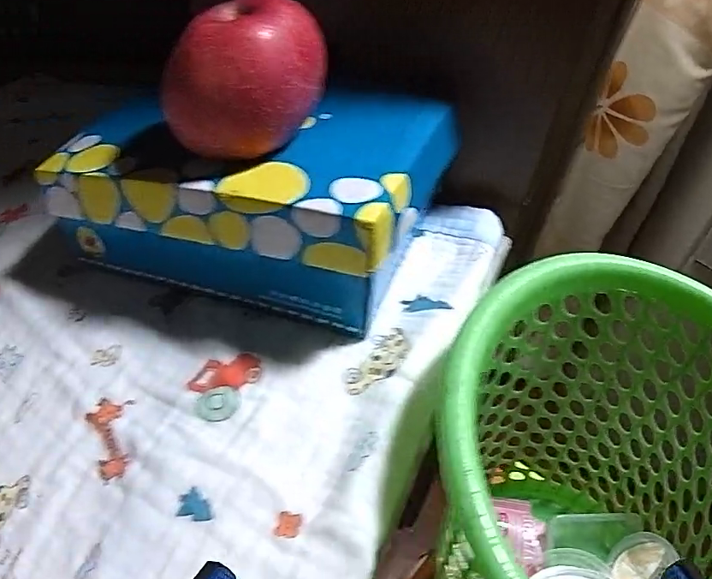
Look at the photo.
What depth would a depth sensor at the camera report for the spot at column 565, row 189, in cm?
67.2
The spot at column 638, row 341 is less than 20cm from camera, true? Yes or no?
no
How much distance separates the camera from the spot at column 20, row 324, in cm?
29.8
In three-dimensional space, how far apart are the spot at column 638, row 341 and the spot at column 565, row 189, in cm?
40.9
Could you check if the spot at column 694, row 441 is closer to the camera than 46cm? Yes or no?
yes
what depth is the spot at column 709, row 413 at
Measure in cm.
30.3
